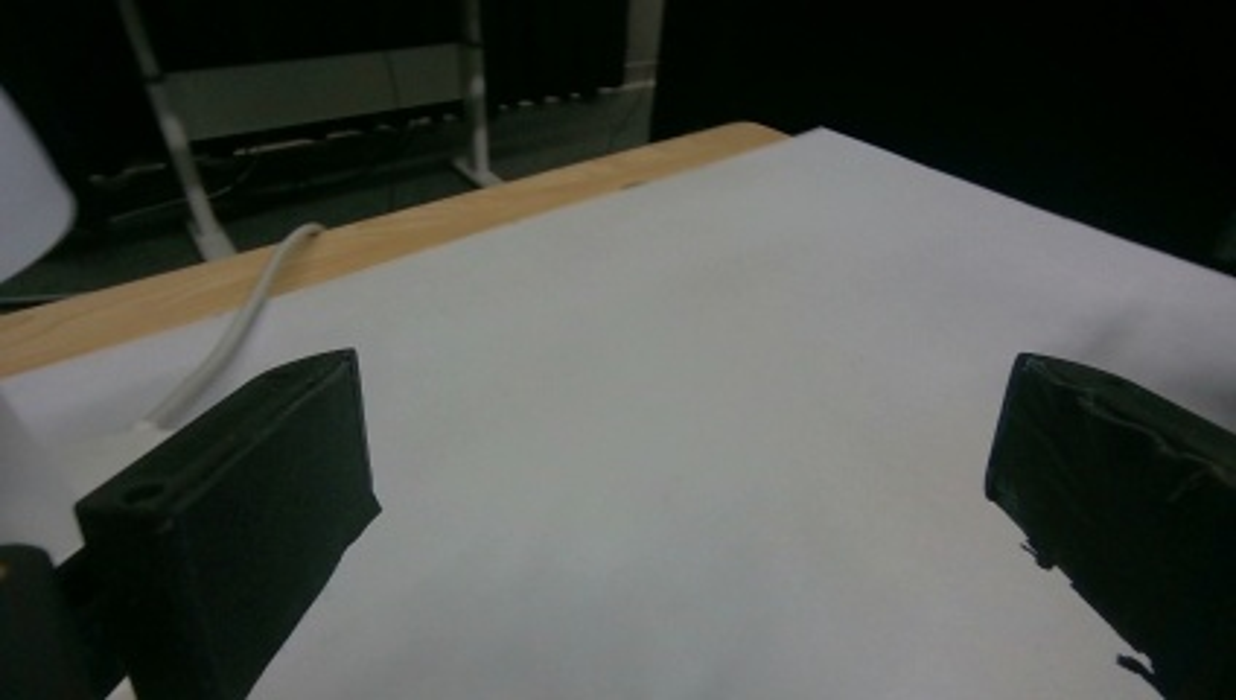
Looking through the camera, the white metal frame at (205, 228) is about 57 in away.
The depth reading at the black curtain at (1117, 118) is 30 in.
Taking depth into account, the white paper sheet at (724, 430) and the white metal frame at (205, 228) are 61 in apart.
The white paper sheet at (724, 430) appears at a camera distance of 12 in.
